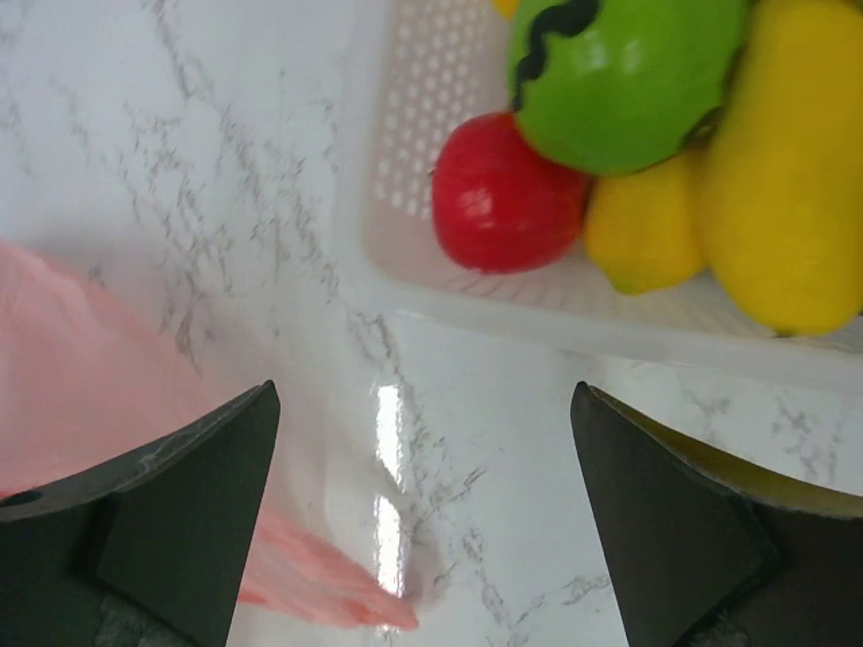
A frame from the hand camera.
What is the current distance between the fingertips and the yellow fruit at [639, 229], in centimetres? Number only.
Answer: 13.4
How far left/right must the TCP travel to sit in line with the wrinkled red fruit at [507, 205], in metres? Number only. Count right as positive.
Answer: 0.037
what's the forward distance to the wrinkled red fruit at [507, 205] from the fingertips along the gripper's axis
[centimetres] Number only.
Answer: 11.0
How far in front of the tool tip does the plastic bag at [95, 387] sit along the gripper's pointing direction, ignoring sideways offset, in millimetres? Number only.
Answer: 136
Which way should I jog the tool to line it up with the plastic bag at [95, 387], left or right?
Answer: left
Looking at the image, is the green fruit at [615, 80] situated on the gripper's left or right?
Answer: right
